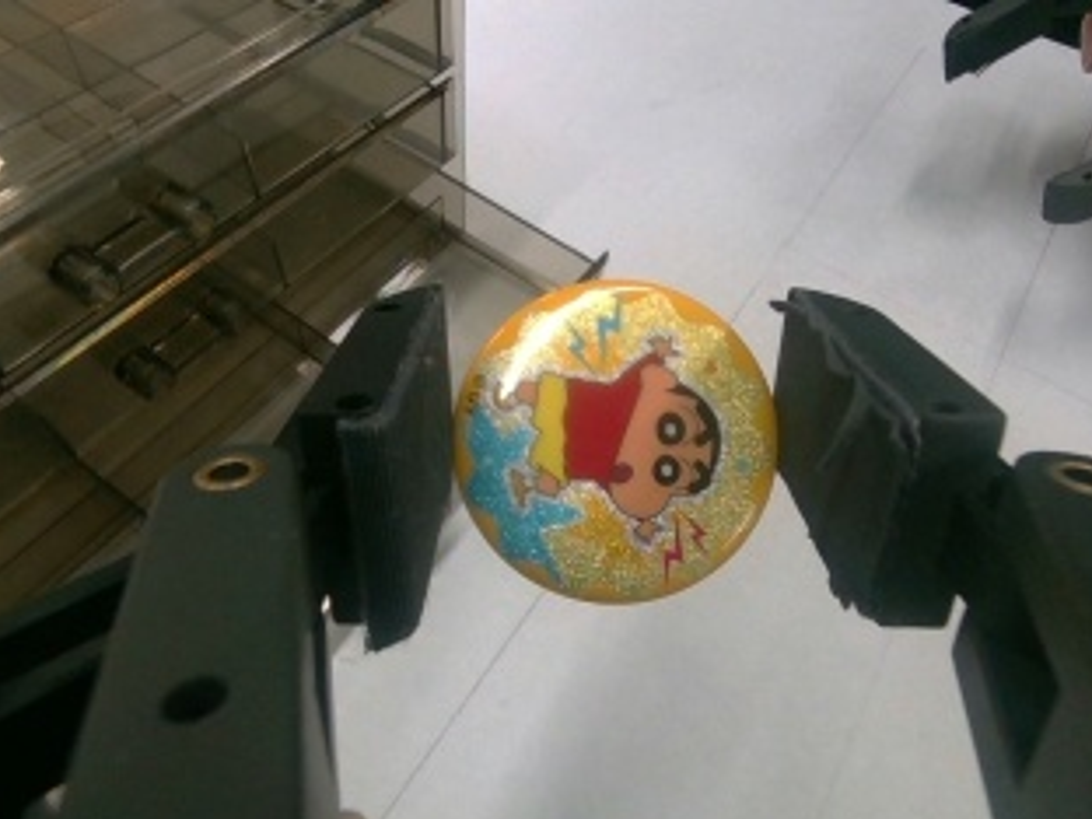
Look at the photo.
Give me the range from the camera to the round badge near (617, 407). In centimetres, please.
9.3
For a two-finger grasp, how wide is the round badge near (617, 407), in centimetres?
4.0
